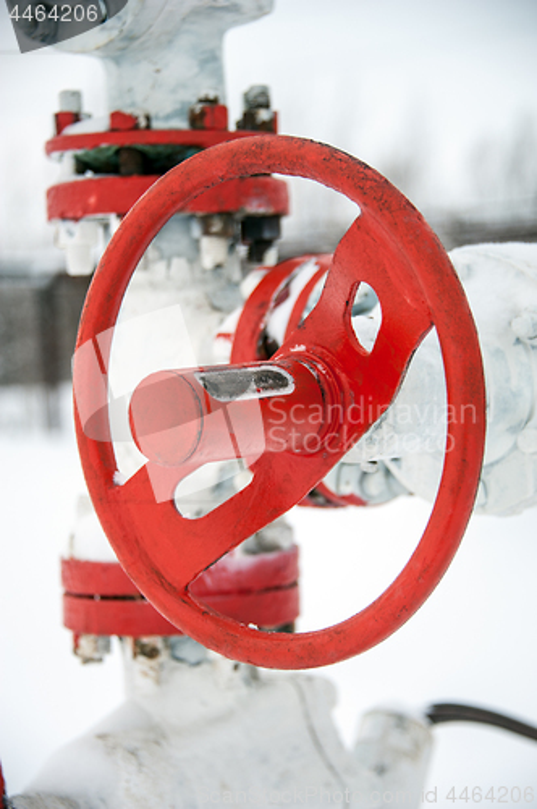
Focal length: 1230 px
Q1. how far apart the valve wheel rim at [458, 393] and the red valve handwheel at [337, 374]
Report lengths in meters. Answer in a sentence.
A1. A string stretched from the valve wheel rim at [458, 393] to the red valve handwheel at [337, 374] would measure 0.117 m.

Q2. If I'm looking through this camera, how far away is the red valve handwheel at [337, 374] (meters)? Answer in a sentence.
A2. The red valve handwheel at [337, 374] sits 0.855 m from the camera.

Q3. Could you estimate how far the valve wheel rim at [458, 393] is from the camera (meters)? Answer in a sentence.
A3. From where the picture was taken, the valve wheel rim at [458, 393] is about 0.762 m away.

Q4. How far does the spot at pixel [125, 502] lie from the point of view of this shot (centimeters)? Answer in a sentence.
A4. The camera is separated from the spot at pixel [125, 502] by 87.9 cm.

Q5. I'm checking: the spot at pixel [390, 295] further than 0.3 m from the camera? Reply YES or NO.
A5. YES.

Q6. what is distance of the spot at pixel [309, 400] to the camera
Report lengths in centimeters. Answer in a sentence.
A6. The distance between the lens and the spot at pixel [309, 400] is 84.0 cm.

